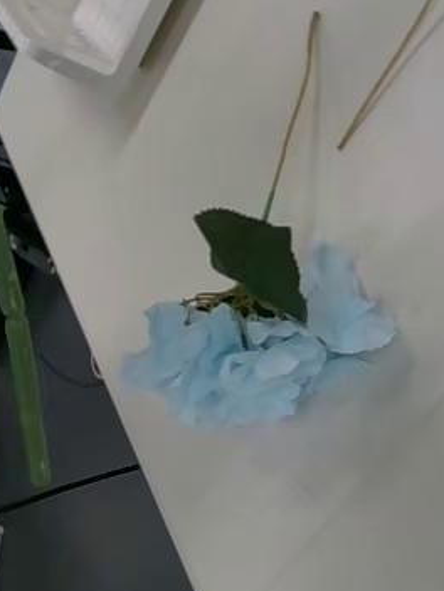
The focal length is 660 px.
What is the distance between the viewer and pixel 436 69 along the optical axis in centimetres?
40.9

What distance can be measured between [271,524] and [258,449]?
51 millimetres

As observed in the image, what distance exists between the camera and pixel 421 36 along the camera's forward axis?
42.5 cm

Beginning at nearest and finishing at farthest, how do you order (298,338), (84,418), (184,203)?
(298,338) < (184,203) < (84,418)

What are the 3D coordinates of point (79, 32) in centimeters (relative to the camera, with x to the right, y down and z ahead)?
(-17.2, -31.7, 80.5)

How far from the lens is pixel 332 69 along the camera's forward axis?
1.575 ft

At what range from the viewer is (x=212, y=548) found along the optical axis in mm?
464

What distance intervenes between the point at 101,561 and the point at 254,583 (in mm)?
1561

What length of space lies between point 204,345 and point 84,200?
1.339ft

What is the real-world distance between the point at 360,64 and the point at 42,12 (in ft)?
1.66

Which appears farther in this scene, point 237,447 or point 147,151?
point 147,151

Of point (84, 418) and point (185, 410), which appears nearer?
point (185, 410)

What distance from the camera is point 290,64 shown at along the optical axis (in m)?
0.52

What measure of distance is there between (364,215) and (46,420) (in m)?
2.02

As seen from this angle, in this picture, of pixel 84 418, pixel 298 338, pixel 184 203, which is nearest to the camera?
pixel 298 338

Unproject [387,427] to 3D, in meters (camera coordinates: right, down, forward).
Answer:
(0.095, 0.076, 0.377)

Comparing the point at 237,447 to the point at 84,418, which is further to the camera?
the point at 84,418

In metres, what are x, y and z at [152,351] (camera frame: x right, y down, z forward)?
(-0.042, 0.034, 0.398)

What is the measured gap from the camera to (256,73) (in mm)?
548

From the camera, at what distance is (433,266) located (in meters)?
0.38

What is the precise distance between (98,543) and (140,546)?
21.4 cm

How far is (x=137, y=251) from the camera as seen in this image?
2.071 ft

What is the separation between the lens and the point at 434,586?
0.34 metres
